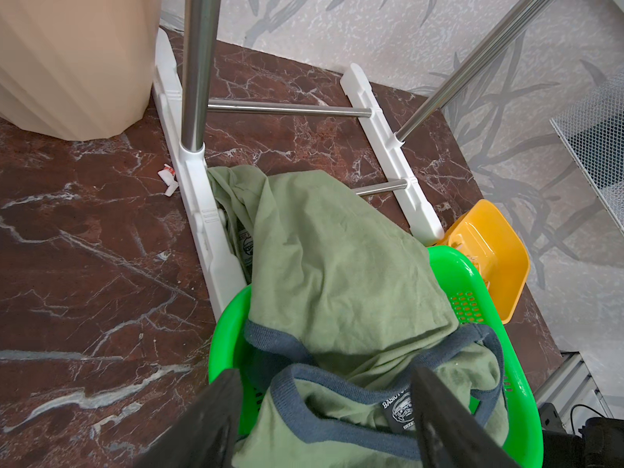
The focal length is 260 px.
Who's closer to the camera, pixel (382,75) or pixel (181,156)? Answer in a sentence.
Answer:
From the camera's viewpoint, the closer of pixel (382,75) and pixel (181,156) is pixel (181,156).
What distance separates pixel (519,227) from the camera, in cm? Answer in a sentence.
Answer:
Relative to the camera, pixel (519,227) sits at a depth of 67.0 cm.
Find which of pixel (343,424) and pixel (235,276) lies farther from the camera. Answer in a sentence.
Answer:
When pixel (343,424) and pixel (235,276) are compared by camera distance, the farther is pixel (235,276).
In the actual world, pixel (382,75) is how far from pixel (519,227), in cm? Answer in a sentence.
Answer:
Measured in 3D, the distance from pixel (382,75) to pixel (519,227) is 52.4 cm.
I want to know how far pixel (311,224) is from the camera. Measure in cm. Answer in a sentence.
Answer:
From the viewpoint of this photo, pixel (311,224) is 28.4 cm away.
i need the depth for pixel (157,162)
Measure in cm. Answer in a sentence.
Answer:
By my estimate, pixel (157,162) is 33.9 cm from the camera.
What is the direct line distance between pixel (311,224) and pixel (343,424), in cm? Answer in a sentence.
Answer:
Pixel (311,224) and pixel (343,424) are 17.3 cm apart.
